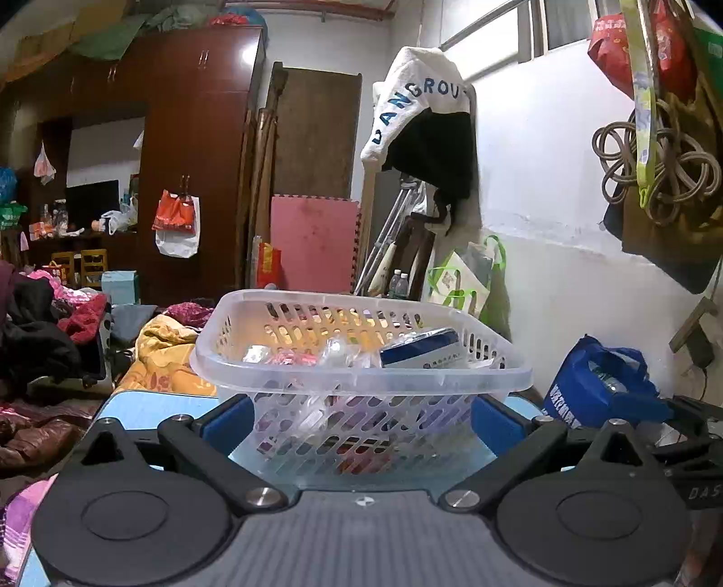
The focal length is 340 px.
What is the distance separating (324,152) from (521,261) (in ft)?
7.032

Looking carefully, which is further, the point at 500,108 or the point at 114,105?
the point at 114,105

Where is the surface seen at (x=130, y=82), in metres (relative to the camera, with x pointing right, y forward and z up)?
(-1.675, 1.529, 1.737)

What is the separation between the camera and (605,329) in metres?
0.676

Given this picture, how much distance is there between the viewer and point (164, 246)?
2003 mm

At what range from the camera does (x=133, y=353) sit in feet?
3.212

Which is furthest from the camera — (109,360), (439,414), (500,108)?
(500,108)

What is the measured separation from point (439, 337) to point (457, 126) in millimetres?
1276

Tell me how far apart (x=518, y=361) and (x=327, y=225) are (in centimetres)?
257.2

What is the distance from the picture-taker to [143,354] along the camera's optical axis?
0.923m

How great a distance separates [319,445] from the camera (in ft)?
0.827

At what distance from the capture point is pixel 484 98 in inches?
43.76

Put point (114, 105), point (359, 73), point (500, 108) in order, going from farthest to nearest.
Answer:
point (359, 73) > point (114, 105) > point (500, 108)

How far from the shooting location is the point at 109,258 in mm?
1955

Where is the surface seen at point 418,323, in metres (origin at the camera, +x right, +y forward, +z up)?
(0.070, 0.413, -0.002)

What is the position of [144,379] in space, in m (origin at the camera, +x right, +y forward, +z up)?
(-0.633, 0.826, -0.166)

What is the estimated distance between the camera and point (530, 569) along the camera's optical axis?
39mm

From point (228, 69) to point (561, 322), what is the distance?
2.459 meters

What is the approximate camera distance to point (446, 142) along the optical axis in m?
1.187

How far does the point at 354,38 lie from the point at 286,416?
10.707 ft

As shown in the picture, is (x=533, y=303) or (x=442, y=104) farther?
(x=442, y=104)

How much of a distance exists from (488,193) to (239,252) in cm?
176.3
